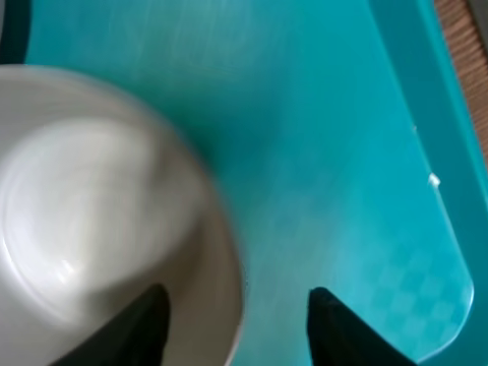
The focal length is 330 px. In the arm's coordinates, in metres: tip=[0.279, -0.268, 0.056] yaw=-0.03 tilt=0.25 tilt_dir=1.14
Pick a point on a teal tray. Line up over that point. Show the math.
Teal tray: at (303, 86)
Where the gripper would land: (225, 230)
Offset right in the image ≈ 0.034 m
Offset up in the image ≈ 0.063 m
Image right, in the arm's axes = (cos(yaw), sin(yaw)) = (cos(-0.03), sin(-0.03)) = (1.000, -0.030)
Image up, in the arm's axes = (-sin(yaw), cos(yaw)) = (0.030, 1.000)
Move = offset right × image right + offset up × image up = 0.034 × (1.000, -0.030) + 0.063 × (0.030, 1.000) = (0.036, 0.062) m
Target = tip + move = (0.279, -0.268) + (0.036, 0.062) = (0.315, -0.206) m
Distance to move = √(0.036² + 0.062²) = 0.072 m
Already lined up (within 0.02 m)? 0.072 ≥ 0.02, so no
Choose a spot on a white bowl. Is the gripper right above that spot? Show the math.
White bowl: at (68, 215)
Where the gripper would land: (225, 230)
Offset right in the image ≈ -0.065 m
Offset up in the image ≈ 0.010 m
Image right, in the arm's axes = (cos(yaw), sin(yaw)) = (cos(-0.03), sin(-0.03)) = (1.000, -0.030)
Image up, in the arm's axes = (-sin(yaw), cos(yaw)) = (0.030, 1.000)
Move = offset right × image right + offset up × image up = -0.065 × (1.000, -0.030) + 0.010 × (0.030, 1.000) = (-0.065, 0.012) m
Target = tip + move = (0.279, -0.268) + (-0.065, 0.012) = (0.214, -0.256) m
Distance to move = √((-0.065)² + 0.012²) = 0.066 m
Lined up (within 0.02 m)? 0.066 ≥ 0.02, so no
